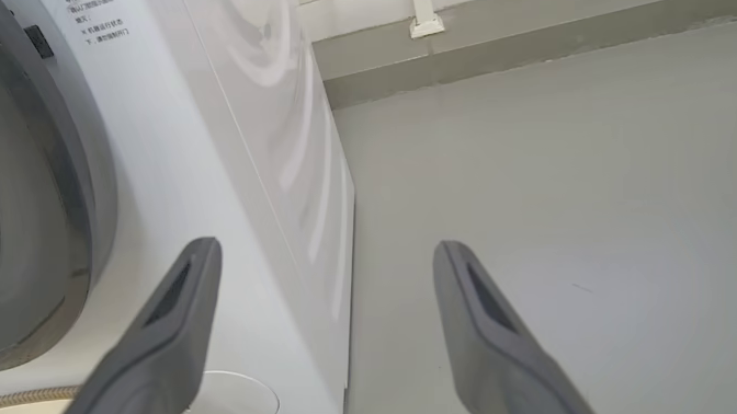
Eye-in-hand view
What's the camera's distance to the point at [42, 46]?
309 millimetres
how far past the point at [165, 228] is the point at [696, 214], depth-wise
284 millimetres
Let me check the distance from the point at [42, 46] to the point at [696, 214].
703 millimetres
